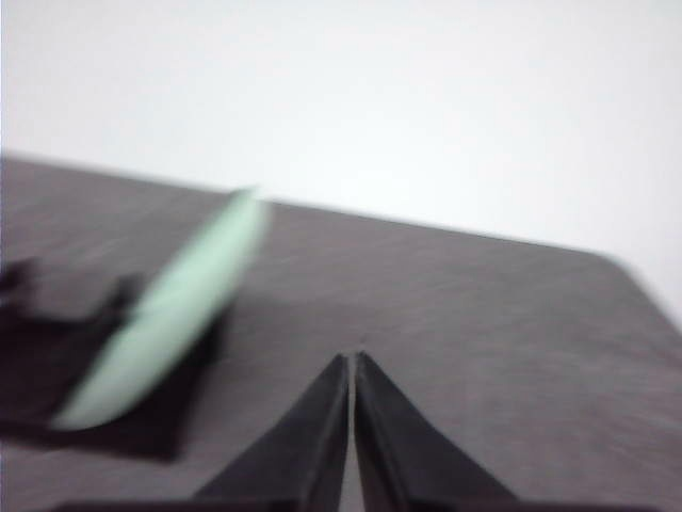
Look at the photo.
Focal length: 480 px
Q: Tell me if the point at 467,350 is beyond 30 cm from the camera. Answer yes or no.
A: yes
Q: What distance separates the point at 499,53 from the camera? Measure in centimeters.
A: 64.5 cm
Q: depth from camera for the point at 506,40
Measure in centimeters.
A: 63.7 cm
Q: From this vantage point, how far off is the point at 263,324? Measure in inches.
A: 19.0 in
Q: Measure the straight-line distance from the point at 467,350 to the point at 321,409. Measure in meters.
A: 0.431 m
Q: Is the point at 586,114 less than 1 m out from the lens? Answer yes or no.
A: yes
